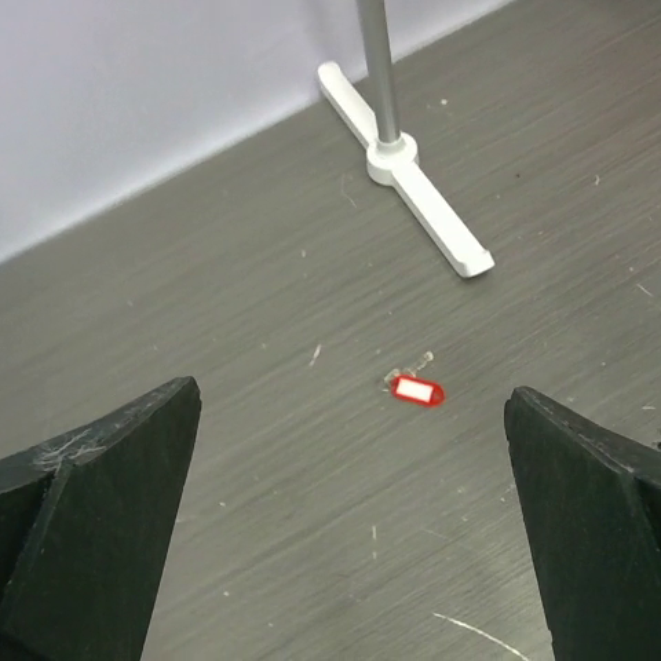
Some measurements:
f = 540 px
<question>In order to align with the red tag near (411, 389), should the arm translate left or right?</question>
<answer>right</answer>
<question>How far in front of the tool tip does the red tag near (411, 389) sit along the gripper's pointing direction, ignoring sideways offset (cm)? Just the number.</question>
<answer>19</answer>
